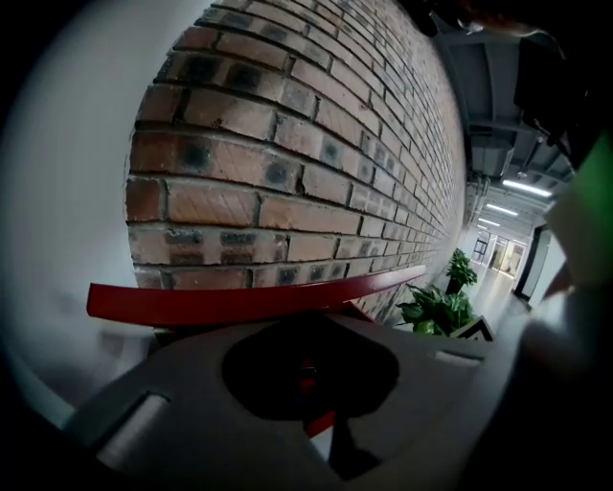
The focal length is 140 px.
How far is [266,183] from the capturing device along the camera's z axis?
19.6 cm

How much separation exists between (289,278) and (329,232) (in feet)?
0.400

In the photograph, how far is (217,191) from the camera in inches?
6.52

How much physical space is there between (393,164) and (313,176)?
28.1 centimetres

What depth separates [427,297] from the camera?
56.2 centimetres

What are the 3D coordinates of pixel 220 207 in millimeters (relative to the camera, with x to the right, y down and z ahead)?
(-113, -47, 174)

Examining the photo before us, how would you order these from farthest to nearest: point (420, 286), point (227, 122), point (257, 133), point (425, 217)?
point (420, 286) > point (425, 217) > point (257, 133) > point (227, 122)

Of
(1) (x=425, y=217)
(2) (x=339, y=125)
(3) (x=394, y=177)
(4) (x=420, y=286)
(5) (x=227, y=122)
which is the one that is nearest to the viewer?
(5) (x=227, y=122)

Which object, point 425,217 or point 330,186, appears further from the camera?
point 425,217

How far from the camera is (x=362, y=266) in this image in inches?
16.19

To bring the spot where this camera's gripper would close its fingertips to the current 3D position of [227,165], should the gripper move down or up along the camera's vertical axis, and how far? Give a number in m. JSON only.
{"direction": "up", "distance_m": 0.154}

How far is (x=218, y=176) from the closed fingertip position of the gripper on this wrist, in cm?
19.0

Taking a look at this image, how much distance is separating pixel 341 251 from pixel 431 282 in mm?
2641

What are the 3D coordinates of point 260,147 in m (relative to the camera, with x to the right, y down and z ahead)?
(-0.063, -0.133, 0.174)

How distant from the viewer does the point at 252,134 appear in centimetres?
16.2

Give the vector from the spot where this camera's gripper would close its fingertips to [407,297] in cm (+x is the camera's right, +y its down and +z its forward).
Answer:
(81.7, 39.1, 88.0)

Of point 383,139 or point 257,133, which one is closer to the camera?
point 257,133

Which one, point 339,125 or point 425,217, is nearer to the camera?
point 339,125

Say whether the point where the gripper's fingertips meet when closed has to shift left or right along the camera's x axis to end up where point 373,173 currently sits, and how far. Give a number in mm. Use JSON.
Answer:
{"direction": "right", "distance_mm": 153}

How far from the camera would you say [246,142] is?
162mm

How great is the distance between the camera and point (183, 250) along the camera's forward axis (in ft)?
0.534

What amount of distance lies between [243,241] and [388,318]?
1.086m

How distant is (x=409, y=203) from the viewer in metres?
0.470

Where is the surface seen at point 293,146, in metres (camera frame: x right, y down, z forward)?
(-0.018, -0.147, 0.196)

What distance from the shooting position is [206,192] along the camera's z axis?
0.158m

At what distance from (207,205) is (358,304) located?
0.539 meters

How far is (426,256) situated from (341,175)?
3.784ft
